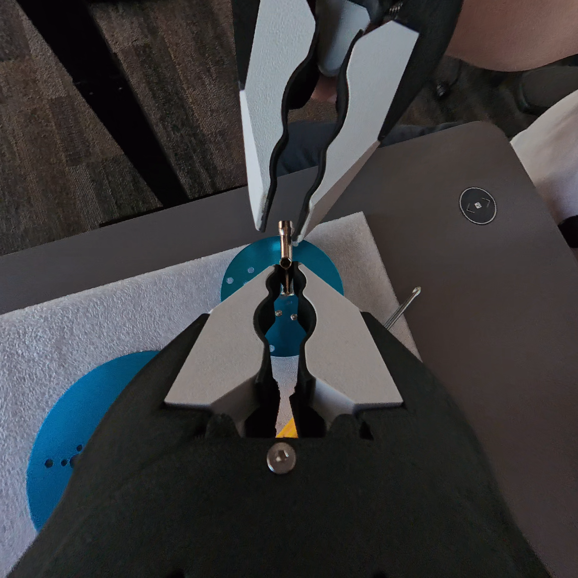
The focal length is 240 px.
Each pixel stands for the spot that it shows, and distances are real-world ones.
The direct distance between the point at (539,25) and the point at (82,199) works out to 116 centimeters.
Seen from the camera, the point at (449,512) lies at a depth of 4 centimeters.
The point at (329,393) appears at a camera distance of 7 centimeters.
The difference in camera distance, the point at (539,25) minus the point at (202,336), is 10 centimeters.
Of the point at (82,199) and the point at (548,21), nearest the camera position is the point at (548,21).
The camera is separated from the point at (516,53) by 21 centimeters.
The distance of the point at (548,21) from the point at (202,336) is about 33 centimeters.
